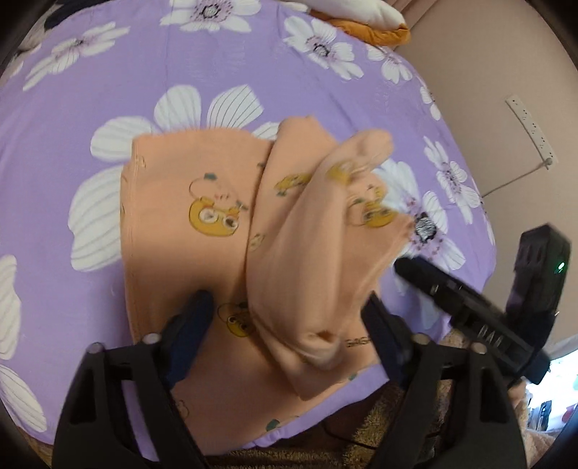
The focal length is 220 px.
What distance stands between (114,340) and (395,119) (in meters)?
0.565

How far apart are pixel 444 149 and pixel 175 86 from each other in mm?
687

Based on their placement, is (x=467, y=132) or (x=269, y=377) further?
(x=467, y=132)

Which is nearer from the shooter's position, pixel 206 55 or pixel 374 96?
pixel 206 55

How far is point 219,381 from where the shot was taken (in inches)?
4.00

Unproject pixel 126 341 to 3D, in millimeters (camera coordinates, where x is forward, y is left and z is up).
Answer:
(99, 102, -66)

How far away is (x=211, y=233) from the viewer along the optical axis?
0.409 ft

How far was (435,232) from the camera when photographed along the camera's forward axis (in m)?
0.267

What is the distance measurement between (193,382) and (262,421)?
51 millimetres

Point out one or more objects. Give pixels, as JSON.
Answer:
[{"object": "green light", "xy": [561, 267]}]

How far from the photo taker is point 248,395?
4.14 inches

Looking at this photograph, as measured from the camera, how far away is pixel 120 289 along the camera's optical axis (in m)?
0.110

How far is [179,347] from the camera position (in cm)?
7.0

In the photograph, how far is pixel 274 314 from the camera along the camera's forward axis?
103 millimetres

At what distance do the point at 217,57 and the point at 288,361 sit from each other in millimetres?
381

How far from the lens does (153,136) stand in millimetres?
146

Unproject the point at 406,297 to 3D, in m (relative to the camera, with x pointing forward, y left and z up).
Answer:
(0.207, -0.124, -0.065)
